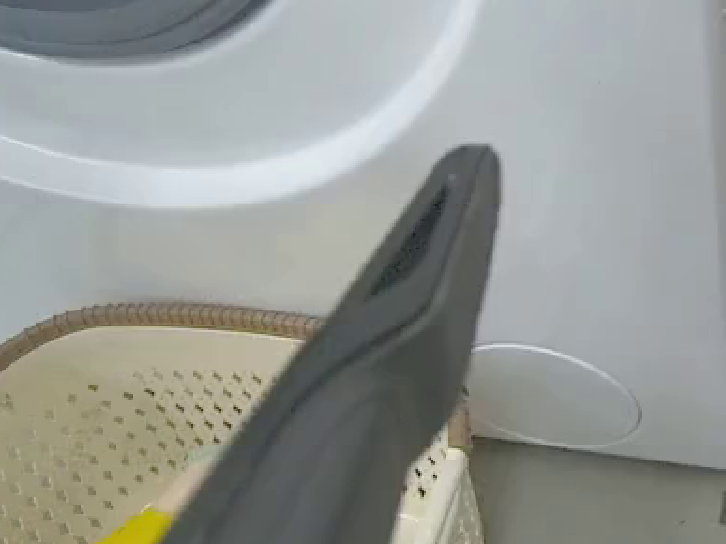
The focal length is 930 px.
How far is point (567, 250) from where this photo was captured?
419mm

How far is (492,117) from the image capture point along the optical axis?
1.209 ft

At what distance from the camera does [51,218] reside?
0.571m

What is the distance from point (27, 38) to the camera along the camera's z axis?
1.582ft

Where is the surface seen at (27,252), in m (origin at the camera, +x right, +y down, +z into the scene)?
(-0.185, -0.016, 0.612)

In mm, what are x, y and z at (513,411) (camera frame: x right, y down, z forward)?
(86, 82, 560)

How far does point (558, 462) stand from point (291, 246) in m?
0.236

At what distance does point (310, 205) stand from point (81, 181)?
14.0cm

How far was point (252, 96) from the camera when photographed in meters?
0.450

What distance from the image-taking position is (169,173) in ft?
1.696

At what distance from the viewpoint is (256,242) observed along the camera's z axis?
512 mm

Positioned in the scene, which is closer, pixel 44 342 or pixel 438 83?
pixel 438 83

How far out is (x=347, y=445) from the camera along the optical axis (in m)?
0.079

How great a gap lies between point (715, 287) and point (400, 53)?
0.174m

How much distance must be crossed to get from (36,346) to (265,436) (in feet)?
1.811

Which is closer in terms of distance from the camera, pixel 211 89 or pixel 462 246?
pixel 462 246

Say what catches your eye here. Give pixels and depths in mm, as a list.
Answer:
- washing machine [571, 19]: 314 mm
- basket [32, 347]: 606 mm

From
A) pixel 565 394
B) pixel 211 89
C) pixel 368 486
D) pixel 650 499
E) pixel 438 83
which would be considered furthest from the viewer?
pixel 650 499
